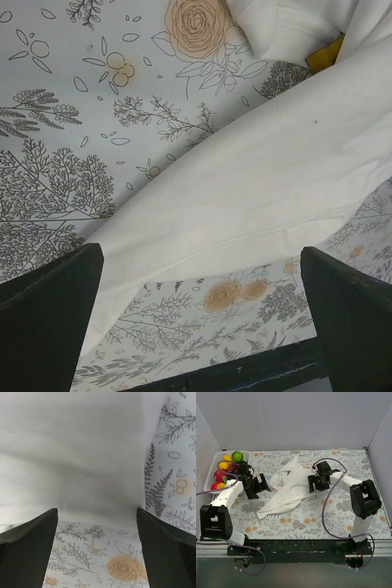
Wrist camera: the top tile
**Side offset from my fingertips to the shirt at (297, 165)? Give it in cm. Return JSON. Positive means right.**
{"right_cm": 6.8}

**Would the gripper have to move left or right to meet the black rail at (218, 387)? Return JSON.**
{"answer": "right"}

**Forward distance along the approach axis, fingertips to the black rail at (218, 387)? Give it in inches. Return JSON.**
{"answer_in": 0.9}

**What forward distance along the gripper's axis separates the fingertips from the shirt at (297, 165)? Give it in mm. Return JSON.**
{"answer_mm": 99}

